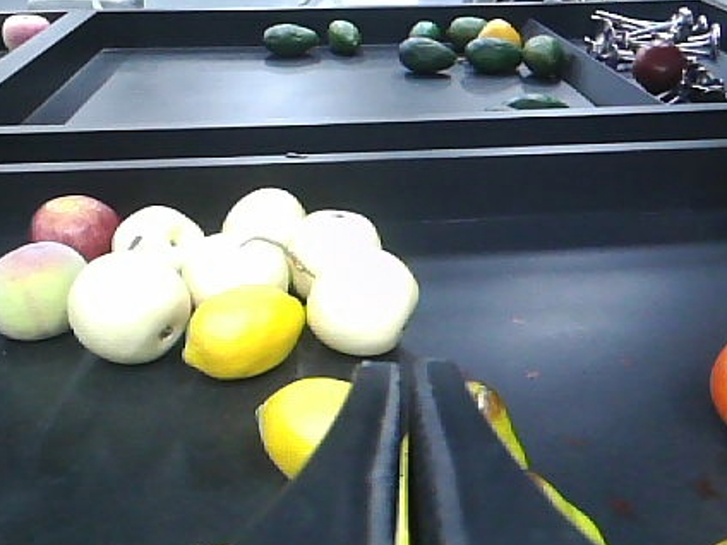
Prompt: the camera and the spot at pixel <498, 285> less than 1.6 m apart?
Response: Yes.

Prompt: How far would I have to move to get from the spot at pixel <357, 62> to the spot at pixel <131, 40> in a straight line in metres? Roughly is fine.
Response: 0.4

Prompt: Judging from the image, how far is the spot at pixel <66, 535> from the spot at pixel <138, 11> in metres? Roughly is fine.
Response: 1.3

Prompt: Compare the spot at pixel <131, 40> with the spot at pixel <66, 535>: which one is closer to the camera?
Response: spot at pixel <66, 535>

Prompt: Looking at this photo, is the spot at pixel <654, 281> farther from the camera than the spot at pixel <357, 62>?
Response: No.

